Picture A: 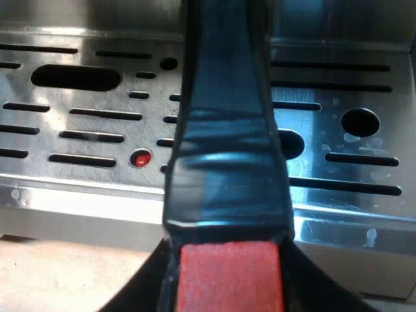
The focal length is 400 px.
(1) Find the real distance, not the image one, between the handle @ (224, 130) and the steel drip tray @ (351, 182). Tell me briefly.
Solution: ~4.5 inches
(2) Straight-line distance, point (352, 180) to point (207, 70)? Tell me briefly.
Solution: Approximately 4.5 inches.
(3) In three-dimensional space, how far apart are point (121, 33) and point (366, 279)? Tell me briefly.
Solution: About 8.3 inches.
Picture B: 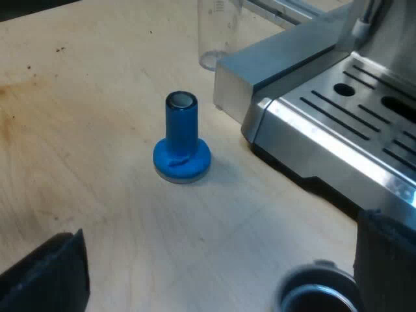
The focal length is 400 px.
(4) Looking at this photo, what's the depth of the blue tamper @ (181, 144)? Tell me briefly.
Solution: Roughly 12.6 inches.
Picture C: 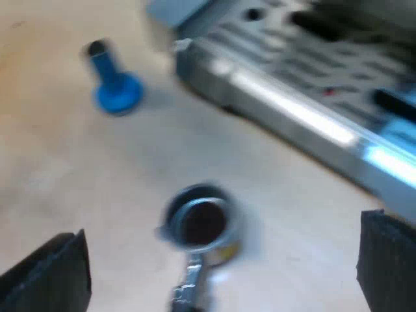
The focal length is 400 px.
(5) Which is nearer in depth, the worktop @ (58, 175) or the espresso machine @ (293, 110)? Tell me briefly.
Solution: Pretty sure it's the espresso machine.
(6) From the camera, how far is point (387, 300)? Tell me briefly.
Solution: About 3.7 inches.
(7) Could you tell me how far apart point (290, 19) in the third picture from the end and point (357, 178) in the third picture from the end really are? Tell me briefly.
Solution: 4.2 inches or so.
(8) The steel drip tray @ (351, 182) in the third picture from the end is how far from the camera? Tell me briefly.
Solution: Maybe 7.6 inches.
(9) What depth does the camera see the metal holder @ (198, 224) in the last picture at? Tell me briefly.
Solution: The depth is 12.6 inches.
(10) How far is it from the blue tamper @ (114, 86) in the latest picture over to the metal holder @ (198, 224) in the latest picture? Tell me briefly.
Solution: About 6.7 inches, straight-line.
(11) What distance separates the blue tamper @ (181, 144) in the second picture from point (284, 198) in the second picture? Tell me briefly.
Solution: About 3.8 inches apart.
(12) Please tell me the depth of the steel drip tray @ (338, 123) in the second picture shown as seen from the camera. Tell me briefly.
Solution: Estimated at 12.5 inches.
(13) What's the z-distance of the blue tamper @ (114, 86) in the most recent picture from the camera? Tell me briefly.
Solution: Approximately 15.6 inches.
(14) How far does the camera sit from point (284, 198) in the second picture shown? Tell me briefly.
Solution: The depth is 13.1 inches.
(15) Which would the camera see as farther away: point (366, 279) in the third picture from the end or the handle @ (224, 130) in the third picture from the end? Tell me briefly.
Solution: Probably point (366, 279) in the third picture from the end.
